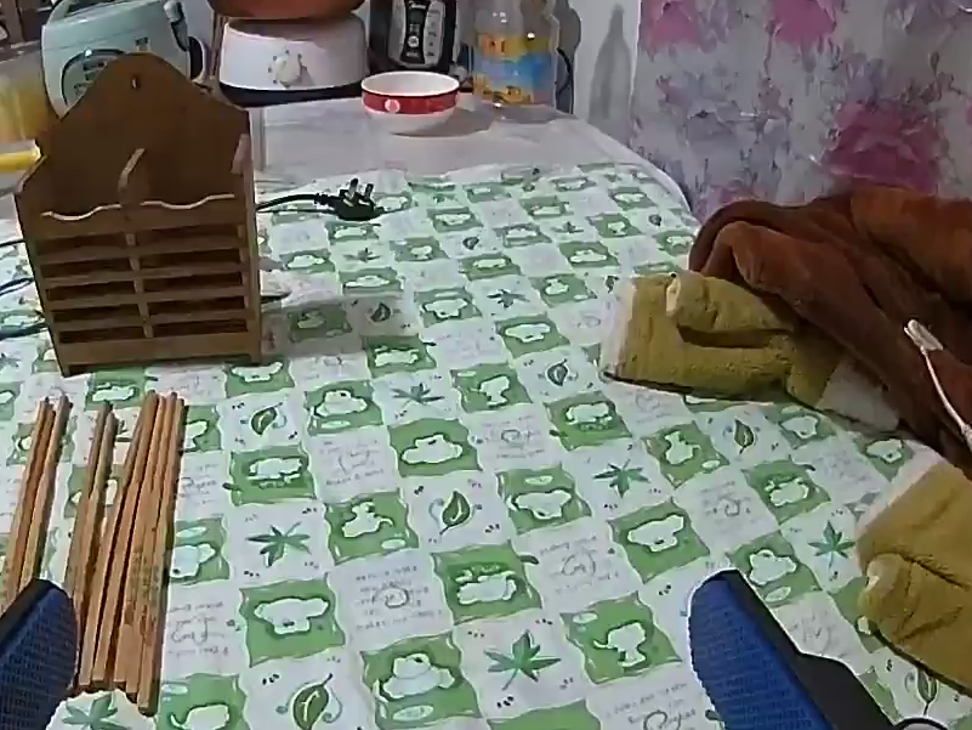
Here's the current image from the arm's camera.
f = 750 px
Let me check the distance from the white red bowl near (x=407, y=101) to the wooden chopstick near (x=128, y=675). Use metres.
approx. 0.712 m
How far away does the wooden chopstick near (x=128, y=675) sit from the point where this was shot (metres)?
approx. 0.291 m
